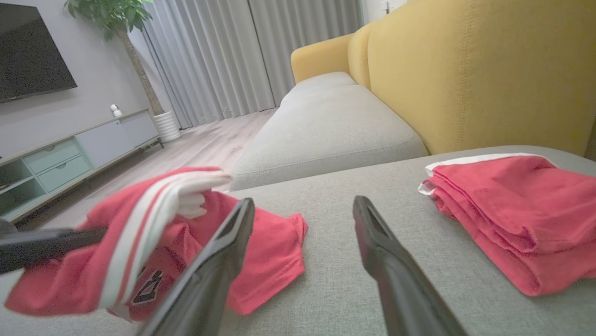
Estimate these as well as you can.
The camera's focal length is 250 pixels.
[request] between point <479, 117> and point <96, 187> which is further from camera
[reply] Point <96, 187>.
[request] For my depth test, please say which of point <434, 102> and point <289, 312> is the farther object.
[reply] Point <434, 102>.
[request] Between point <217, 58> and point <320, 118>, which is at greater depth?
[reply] Point <217, 58>.
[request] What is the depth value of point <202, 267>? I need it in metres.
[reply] 0.071 meters.
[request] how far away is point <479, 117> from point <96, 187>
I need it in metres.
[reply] 2.811 meters.
